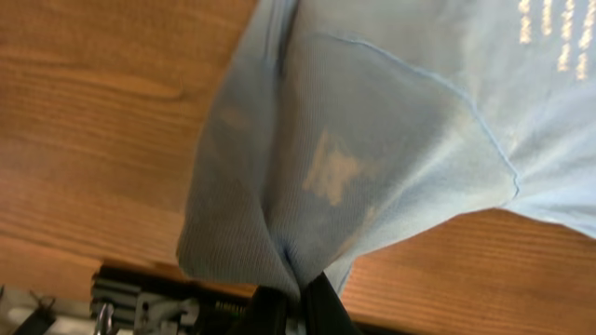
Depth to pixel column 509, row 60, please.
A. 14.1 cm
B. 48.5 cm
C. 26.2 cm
C. 26.2 cm
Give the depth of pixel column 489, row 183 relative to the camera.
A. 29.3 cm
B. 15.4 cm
A. 29.3 cm
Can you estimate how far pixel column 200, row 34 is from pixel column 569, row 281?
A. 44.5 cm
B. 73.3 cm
A. 44.5 cm
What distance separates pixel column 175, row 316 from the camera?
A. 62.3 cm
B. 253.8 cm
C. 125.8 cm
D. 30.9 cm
D. 30.9 cm
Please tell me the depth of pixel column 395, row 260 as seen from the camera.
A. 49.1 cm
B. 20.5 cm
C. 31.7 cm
C. 31.7 cm
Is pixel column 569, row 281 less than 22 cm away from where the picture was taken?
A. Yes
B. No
B. No
